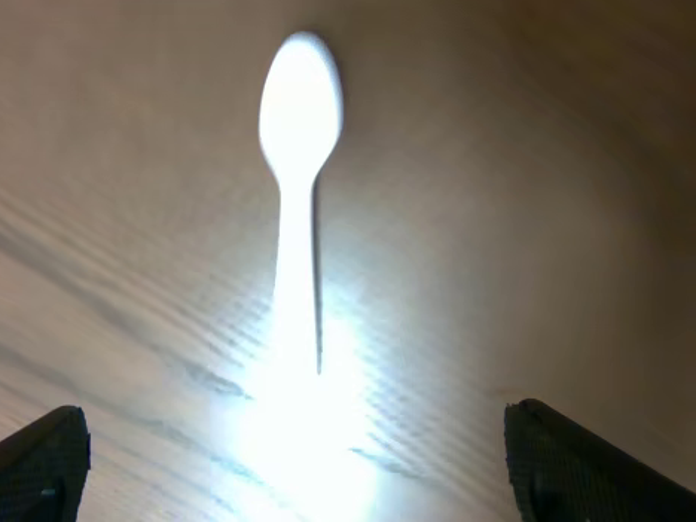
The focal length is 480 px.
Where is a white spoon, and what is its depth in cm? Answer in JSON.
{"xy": [299, 113], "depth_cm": 20.1}
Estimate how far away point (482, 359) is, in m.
0.220
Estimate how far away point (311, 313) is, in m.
0.224
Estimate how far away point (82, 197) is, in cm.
23.2
